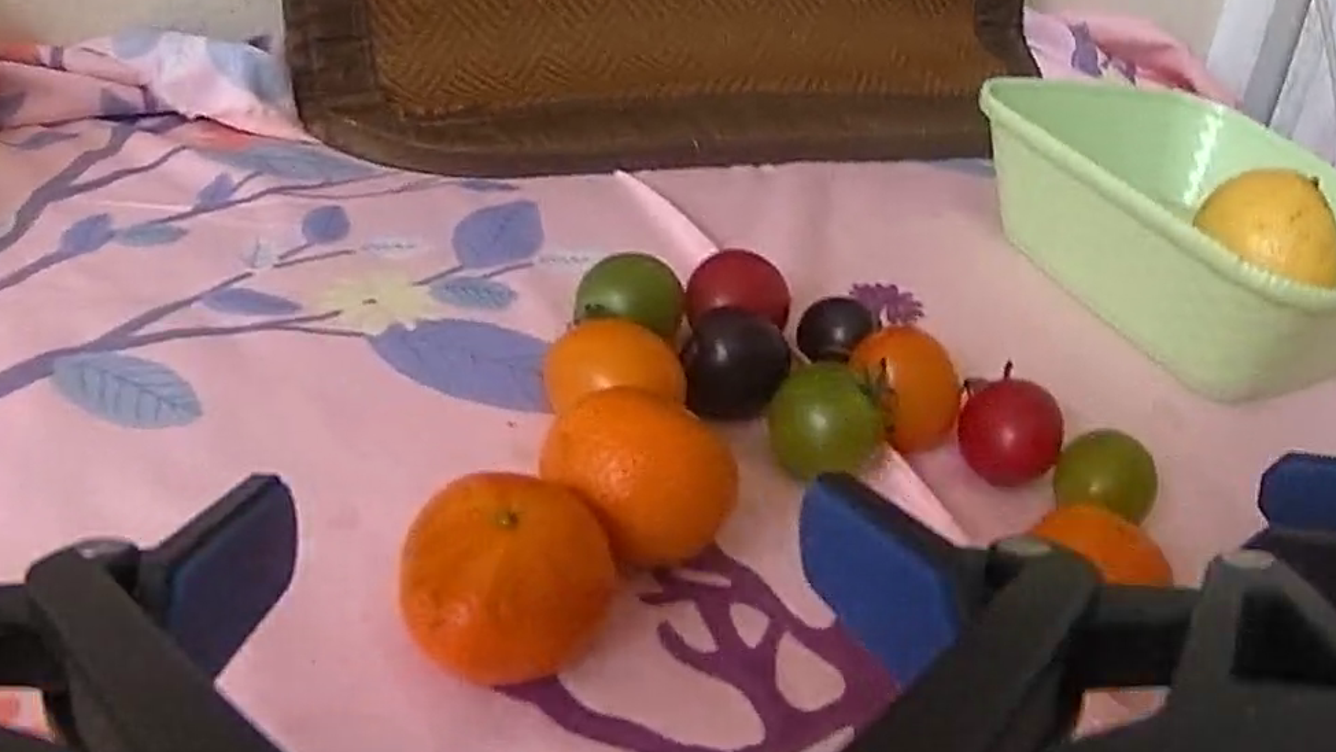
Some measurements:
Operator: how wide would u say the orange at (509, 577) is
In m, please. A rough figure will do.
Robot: 0.04 m
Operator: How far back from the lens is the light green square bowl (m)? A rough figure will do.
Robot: 0.26 m
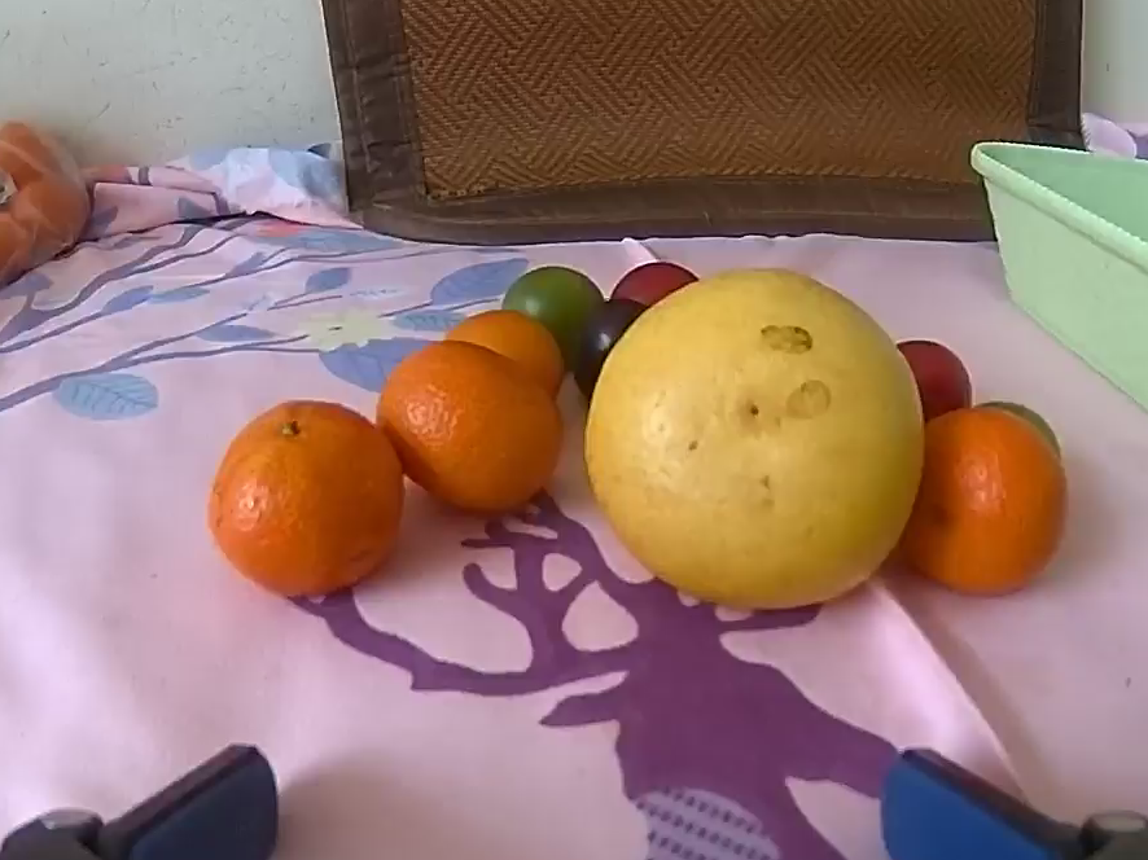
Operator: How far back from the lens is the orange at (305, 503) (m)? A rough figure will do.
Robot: 0.18 m
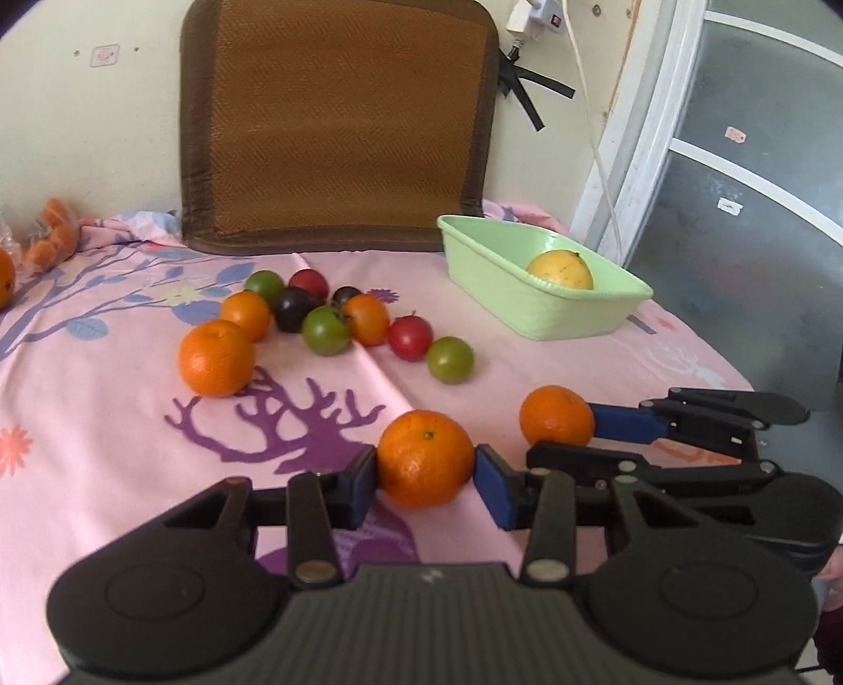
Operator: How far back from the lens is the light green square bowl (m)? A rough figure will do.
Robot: 0.29 m
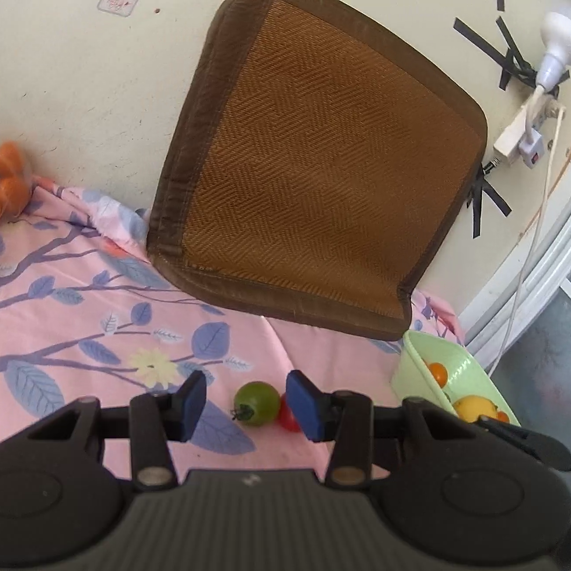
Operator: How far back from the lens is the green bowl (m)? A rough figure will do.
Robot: 0.28 m
